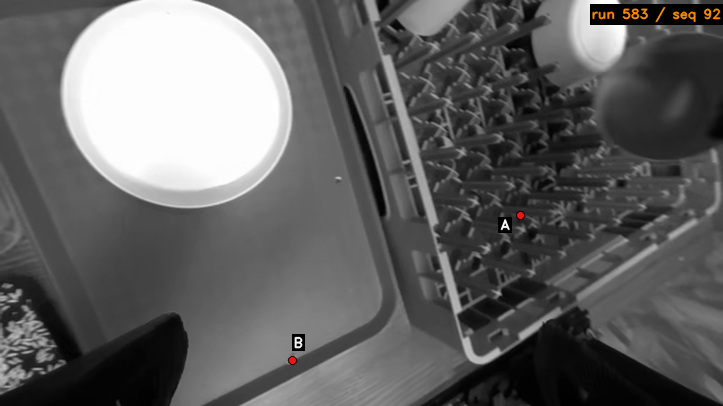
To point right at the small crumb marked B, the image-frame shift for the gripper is down.
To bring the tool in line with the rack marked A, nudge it right.
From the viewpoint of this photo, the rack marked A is 19 inches away.
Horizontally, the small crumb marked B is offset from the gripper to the left.
